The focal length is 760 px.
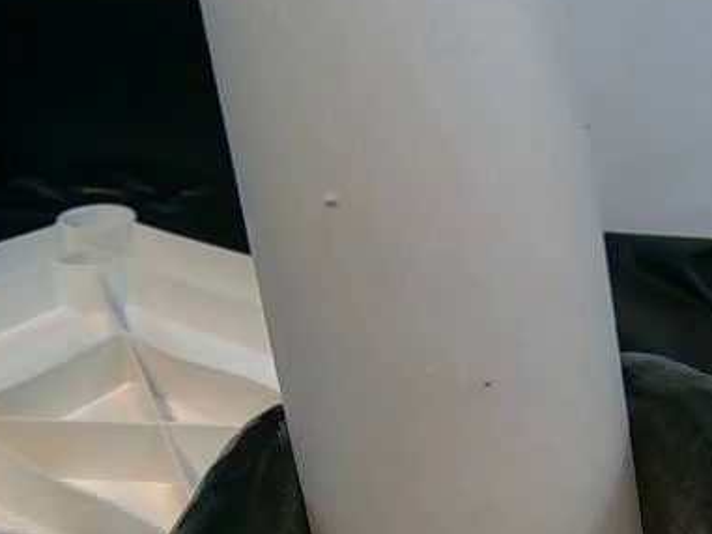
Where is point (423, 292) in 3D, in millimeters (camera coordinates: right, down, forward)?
(6, 2, 67)

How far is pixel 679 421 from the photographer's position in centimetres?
6.9

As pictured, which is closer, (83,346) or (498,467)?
(498,467)

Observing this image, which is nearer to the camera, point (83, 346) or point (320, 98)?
point (320, 98)

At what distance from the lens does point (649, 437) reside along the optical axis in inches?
2.82

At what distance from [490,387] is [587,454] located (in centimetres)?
1.2

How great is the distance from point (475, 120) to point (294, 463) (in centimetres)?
3.8

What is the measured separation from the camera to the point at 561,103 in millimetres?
71

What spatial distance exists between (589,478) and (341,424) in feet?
0.079

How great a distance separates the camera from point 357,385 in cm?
6.9

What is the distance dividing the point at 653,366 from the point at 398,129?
1.46 inches

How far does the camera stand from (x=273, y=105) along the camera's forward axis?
0.070 metres

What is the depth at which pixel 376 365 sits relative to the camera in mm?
68

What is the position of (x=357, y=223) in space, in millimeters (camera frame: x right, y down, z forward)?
(0, -4, 68)

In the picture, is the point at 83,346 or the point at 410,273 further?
the point at 83,346

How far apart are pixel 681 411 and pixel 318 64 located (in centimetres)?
4.6

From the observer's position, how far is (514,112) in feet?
0.222

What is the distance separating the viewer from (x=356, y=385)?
6.9 centimetres

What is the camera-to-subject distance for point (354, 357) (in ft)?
0.226

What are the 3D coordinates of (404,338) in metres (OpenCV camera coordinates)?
(0.004, 0.006, 0.067)
